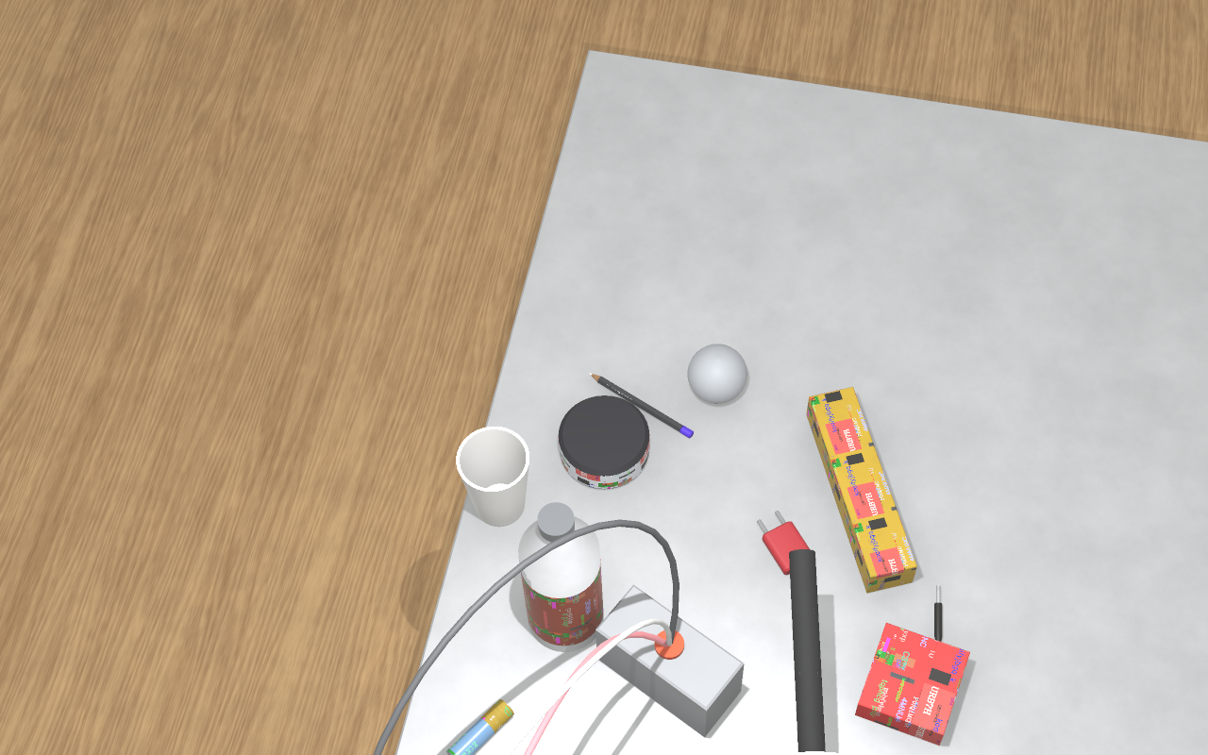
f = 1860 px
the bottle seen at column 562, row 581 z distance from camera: 1.53 metres
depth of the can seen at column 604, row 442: 1.72 metres
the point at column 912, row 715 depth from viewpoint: 1.59 metres
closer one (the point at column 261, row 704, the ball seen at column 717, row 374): the ball seen at column 717, row 374
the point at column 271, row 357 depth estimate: 2.68 metres
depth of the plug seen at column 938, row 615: 1.66 metres
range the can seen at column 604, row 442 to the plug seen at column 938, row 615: 0.34 metres
